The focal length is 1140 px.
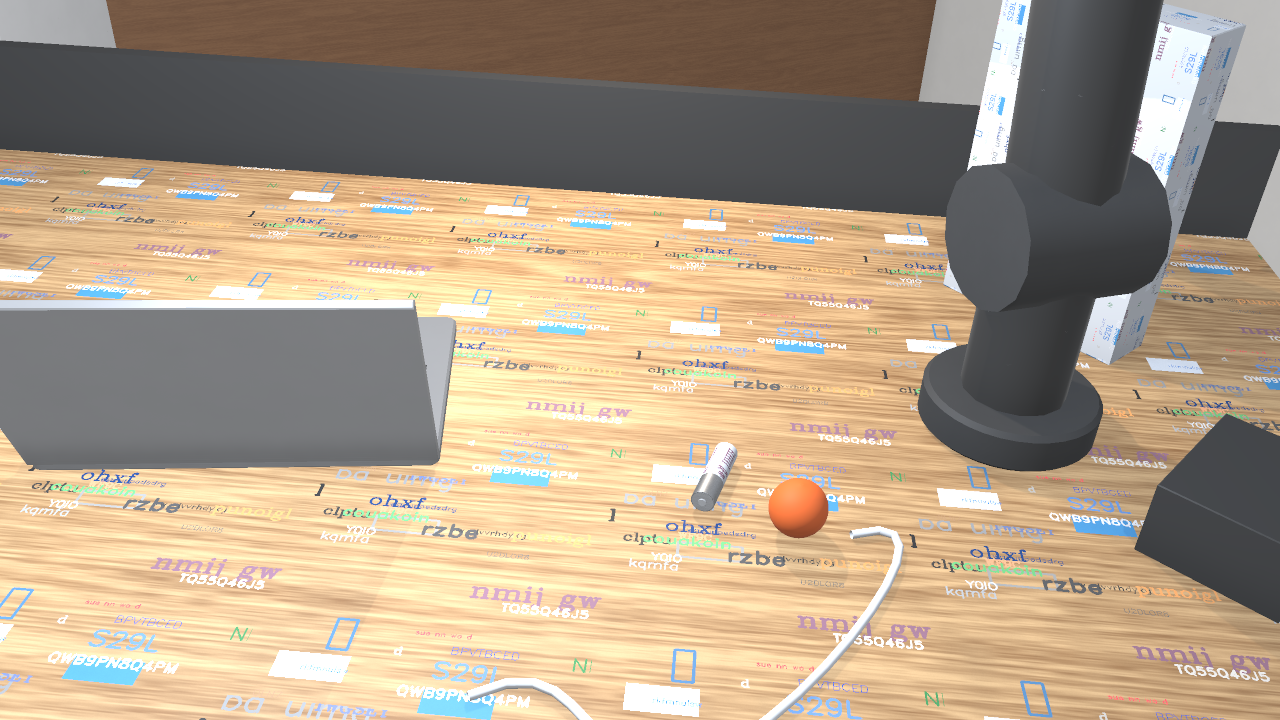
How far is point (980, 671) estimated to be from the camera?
720 mm

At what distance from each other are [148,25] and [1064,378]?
260.1 centimetres

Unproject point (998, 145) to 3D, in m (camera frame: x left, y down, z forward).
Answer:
(-0.329, -0.197, 1.043)

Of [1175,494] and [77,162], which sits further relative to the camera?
[77,162]

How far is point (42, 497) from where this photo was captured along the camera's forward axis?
82.6cm

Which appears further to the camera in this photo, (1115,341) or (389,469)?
(1115,341)

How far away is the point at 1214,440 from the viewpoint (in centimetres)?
83.6

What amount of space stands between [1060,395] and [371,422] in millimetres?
532

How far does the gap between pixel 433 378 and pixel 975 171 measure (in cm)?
46.2

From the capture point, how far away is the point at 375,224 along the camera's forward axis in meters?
1.21

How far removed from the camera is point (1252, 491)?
787 mm

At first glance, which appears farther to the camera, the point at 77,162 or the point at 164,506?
the point at 77,162

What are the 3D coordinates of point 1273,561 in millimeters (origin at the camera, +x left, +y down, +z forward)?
(-418, 133, 751)

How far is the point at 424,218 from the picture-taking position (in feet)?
4.03

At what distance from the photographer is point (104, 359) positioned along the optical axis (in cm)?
74.4

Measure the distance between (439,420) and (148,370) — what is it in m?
0.23

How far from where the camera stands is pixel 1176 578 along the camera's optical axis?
31.46 inches
